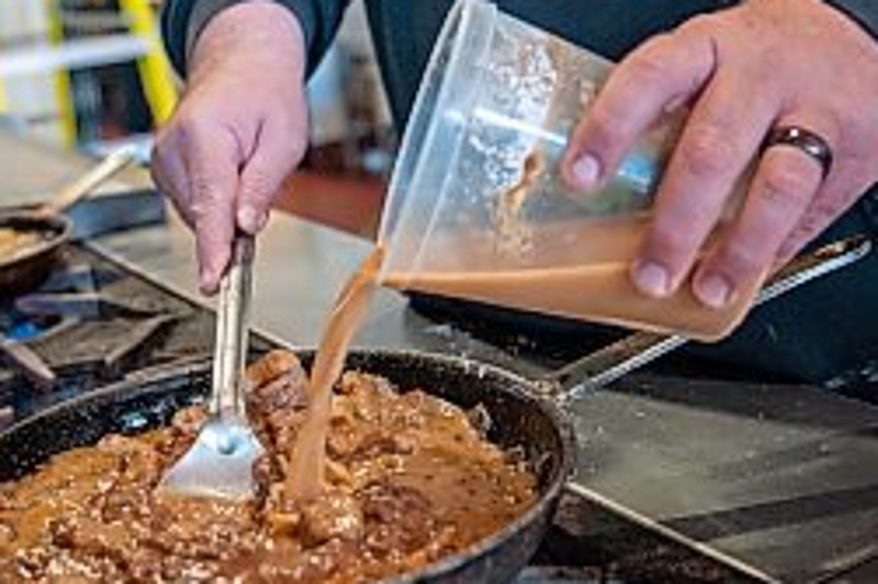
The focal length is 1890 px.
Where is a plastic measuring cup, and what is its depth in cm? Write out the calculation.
Pixel: (519, 187)
Edge pixels: (428, 64), (690, 337)
Apparent size = √((690 - 428)² + (337 - 64)²) = 378 px
Actual size ≈ 16.8 cm
Distance = focal length × actual size / apparent size = 1890 × 16.8 / 378 = 84.0 cm
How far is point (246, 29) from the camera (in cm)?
120.2
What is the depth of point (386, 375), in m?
1.029
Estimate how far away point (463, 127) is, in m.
0.829
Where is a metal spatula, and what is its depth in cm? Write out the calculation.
Pixel: (225, 403)
Edge pixels: (211, 494), (243, 236)
Apparent size = √((243 - 211)² + (494 - 236)²) = 260 px
Actual size ≈ 13.0 cm
Distance = focal length × actual size / apparent size = 1890 × 13.0 / 260 = 94.5 cm
